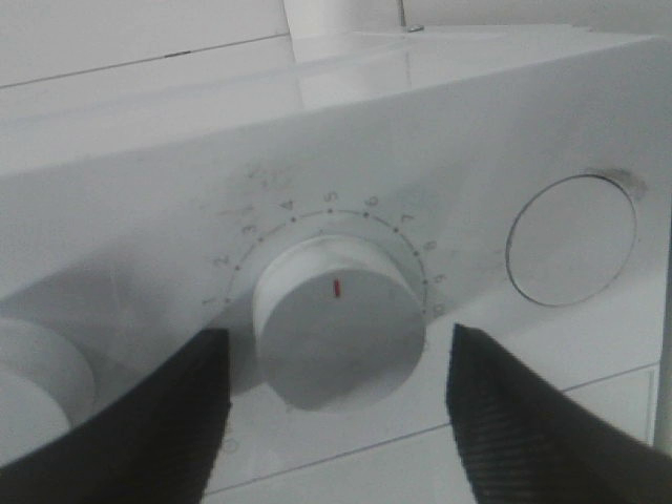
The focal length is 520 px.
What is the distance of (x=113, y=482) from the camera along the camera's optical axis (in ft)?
0.208

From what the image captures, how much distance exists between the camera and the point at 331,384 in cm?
11.6

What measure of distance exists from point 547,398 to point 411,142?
6.0 cm

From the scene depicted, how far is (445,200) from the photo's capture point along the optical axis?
123mm

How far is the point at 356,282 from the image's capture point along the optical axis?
0.109m

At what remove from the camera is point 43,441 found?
0.107m

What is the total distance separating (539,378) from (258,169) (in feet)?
0.226

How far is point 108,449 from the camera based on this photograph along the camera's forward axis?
0.071 m

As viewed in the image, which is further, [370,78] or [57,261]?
[370,78]

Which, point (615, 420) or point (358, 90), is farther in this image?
point (615, 420)

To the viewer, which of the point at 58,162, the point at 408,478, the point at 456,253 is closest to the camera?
the point at 58,162

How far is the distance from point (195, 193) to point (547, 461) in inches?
3.22

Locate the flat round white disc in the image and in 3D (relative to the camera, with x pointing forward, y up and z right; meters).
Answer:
(572, 242), at (0.134, -0.003, 0.060)

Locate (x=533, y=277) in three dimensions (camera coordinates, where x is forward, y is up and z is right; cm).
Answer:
(13.5, -1.2, 5.1)

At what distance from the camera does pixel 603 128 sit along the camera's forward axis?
126mm

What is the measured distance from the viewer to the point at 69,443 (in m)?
0.073

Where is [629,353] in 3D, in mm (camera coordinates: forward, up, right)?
(153, -35, 85)

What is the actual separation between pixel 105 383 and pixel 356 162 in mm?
78
